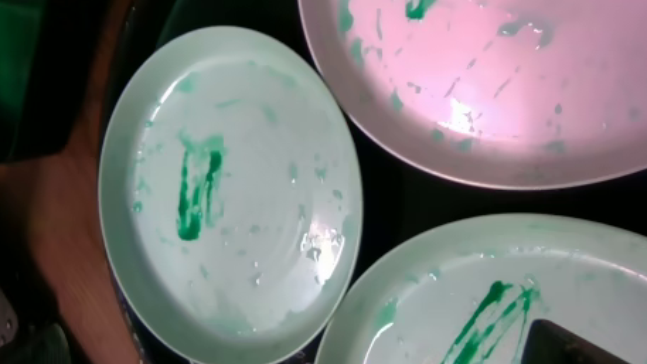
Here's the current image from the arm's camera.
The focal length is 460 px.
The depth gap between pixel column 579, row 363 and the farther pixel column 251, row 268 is 18 cm.
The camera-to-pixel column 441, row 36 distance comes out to 20 cm.
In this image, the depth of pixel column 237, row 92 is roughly 26 cm.
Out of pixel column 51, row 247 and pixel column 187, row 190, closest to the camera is pixel column 187, row 190.
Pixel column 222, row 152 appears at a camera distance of 27 cm.
